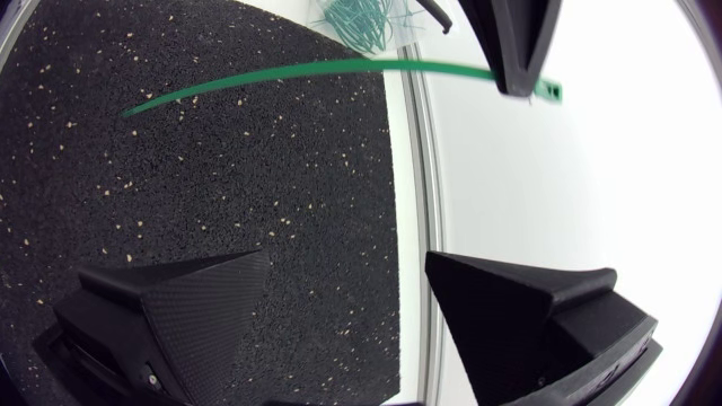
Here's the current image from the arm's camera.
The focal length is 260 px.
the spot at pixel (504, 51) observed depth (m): 0.06
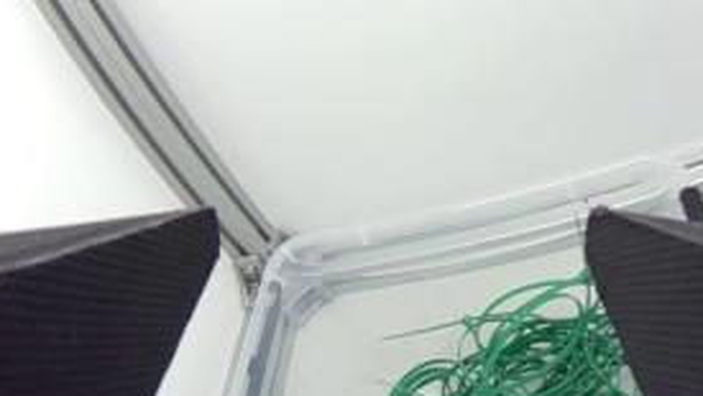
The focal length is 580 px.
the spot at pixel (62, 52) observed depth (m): 0.43
